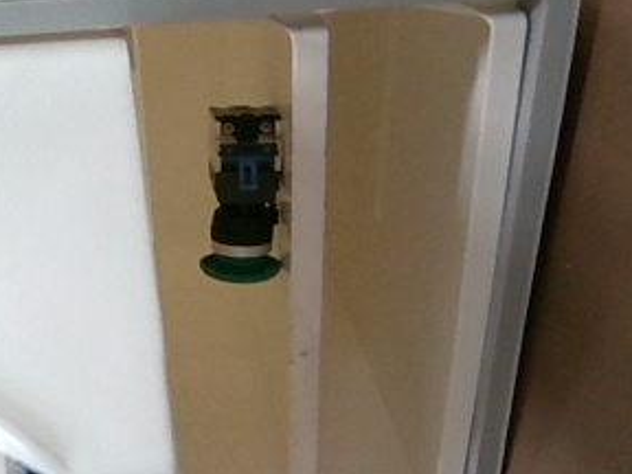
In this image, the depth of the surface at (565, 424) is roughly 330 millimeters.
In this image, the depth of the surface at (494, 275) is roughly 340 millimeters.
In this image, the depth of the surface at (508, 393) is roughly 361 millimeters.
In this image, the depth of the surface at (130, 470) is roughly 125 millimeters.
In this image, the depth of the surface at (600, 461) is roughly 306 millimeters.
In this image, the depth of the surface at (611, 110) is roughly 289 millimeters.
